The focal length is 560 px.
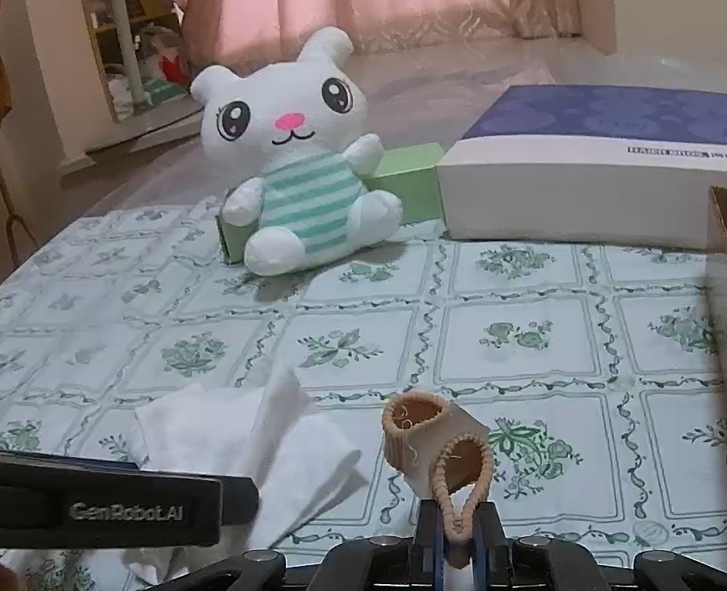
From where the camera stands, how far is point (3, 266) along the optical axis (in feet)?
4.381

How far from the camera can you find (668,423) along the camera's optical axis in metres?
0.218

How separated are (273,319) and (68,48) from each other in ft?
5.140

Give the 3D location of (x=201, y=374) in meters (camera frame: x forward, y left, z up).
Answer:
(0.329, 0.098, -0.044)

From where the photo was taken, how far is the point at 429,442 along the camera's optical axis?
147mm

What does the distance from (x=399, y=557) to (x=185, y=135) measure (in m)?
1.414

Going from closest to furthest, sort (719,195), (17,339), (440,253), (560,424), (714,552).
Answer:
(714,552)
(560,424)
(719,195)
(440,253)
(17,339)

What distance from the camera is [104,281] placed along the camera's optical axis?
0.492 meters

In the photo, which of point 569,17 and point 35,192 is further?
point 569,17

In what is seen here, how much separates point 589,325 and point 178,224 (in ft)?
1.428

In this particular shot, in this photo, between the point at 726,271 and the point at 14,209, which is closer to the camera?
the point at 726,271

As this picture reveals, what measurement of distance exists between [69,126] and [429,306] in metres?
1.553

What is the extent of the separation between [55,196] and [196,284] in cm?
137.3

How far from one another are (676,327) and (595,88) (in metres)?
0.351

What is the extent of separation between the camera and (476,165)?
378 mm

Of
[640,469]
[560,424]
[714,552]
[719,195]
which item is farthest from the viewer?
[719,195]

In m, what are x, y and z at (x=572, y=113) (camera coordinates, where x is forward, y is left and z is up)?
(0.444, -0.170, 0.159)

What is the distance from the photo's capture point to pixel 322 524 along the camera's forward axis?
216 millimetres

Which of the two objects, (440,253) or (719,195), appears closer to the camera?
(719,195)

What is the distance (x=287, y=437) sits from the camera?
0.229 metres

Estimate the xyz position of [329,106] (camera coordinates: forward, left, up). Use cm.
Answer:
(38.8, 2.7, 13.4)

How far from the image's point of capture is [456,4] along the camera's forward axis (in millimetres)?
1730

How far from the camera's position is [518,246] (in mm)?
385
